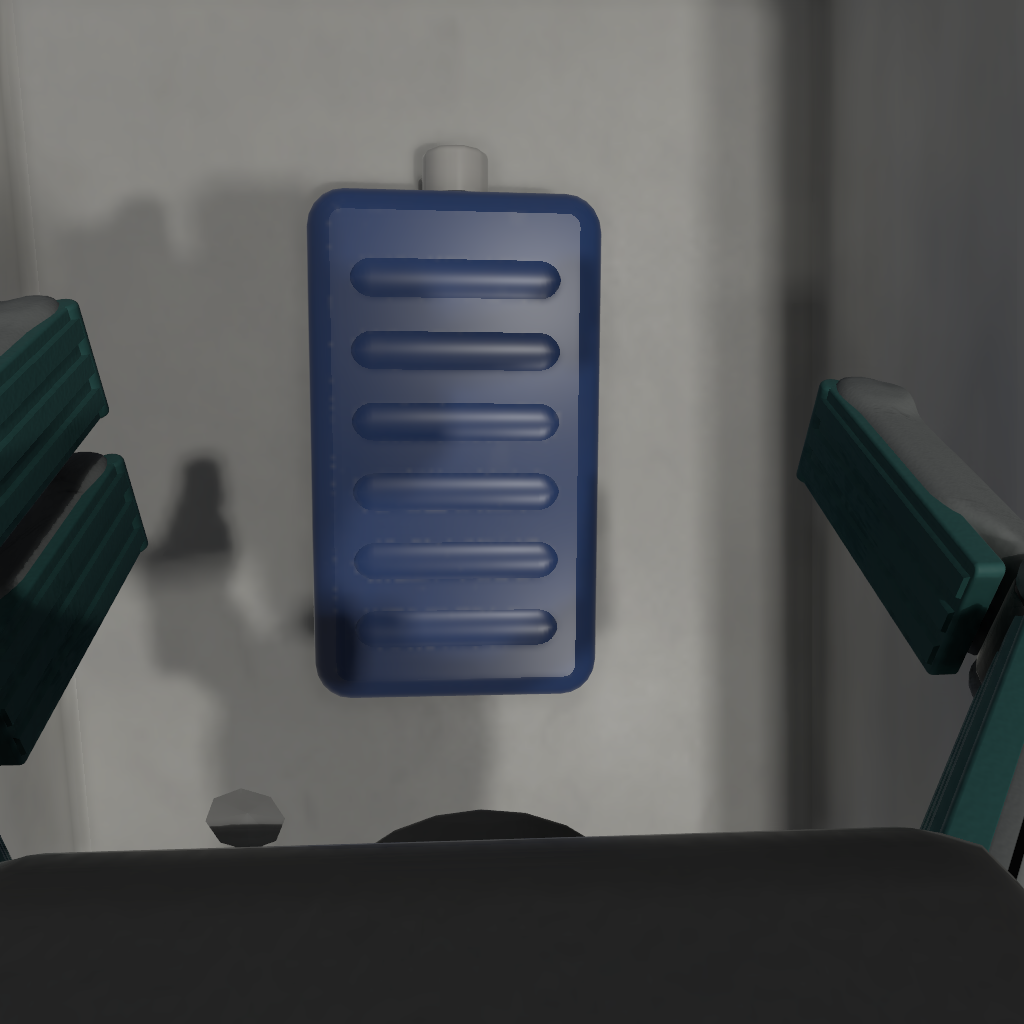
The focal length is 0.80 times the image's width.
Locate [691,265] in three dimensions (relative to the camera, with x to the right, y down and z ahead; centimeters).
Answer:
(6.3, -8.7, 29.2)

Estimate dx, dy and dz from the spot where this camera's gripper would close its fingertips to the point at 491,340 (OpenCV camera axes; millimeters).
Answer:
(0, -41, 123)

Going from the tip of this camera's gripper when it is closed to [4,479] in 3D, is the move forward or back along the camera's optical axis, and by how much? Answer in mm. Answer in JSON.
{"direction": "back", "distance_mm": 30}

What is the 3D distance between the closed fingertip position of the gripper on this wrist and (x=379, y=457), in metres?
0.130

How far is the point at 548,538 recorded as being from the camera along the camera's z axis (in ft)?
0.865

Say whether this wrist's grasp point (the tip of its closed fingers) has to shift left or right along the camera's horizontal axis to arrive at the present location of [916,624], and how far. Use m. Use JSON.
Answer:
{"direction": "right", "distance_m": 0.058}

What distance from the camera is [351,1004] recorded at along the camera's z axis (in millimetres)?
19

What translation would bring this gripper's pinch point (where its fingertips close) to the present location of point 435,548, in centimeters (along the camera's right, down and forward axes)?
(-1.7, 2.3, 12.9)

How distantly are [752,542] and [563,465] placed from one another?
0.287ft

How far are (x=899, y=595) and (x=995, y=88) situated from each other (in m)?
0.163

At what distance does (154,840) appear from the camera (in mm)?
298

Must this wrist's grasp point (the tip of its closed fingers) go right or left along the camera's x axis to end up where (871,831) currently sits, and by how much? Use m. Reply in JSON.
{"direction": "right", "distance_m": 0.017}

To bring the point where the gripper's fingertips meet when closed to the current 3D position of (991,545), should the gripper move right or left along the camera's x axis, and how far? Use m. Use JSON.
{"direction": "right", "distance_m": 0.065}

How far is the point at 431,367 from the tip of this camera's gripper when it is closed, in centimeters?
12.9

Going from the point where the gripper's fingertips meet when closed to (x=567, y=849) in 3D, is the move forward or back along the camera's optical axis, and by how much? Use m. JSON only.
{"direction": "back", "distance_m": 0.109}

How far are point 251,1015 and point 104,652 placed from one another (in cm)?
30.5

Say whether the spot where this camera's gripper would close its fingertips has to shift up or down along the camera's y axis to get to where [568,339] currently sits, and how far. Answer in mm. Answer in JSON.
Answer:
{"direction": "up", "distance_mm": 42}

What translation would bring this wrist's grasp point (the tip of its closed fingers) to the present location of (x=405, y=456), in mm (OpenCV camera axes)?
(-26, -6, 125)

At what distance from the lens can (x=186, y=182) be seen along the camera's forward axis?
0.277 m

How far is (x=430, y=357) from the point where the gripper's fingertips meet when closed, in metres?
0.129
